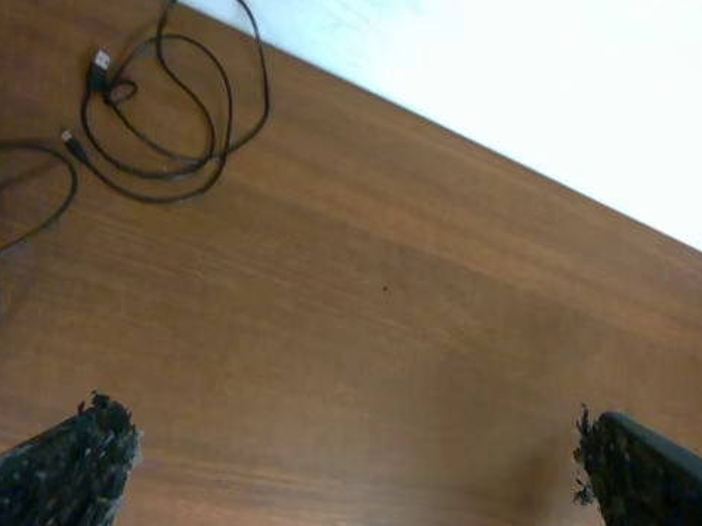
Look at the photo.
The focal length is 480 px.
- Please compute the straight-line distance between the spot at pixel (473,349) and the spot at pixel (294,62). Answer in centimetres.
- Around 35.7 cm, point to point.
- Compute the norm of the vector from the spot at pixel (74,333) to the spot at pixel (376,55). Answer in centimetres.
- Roughly 36.6 cm in a straight line.
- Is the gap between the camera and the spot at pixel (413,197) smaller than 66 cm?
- Yep.
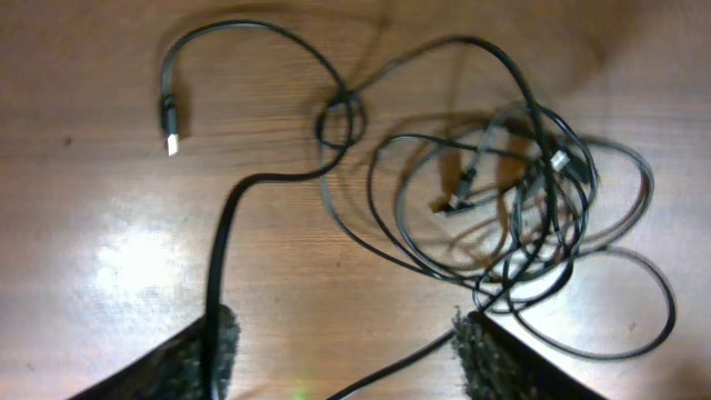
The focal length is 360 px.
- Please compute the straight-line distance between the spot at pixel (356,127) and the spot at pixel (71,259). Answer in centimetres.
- Around 23.7 cm, point to point.
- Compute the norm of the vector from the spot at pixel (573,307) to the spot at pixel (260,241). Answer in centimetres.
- Roughly 26.9 cm in a straight line.
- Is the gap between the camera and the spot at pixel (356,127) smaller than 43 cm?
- Yep.
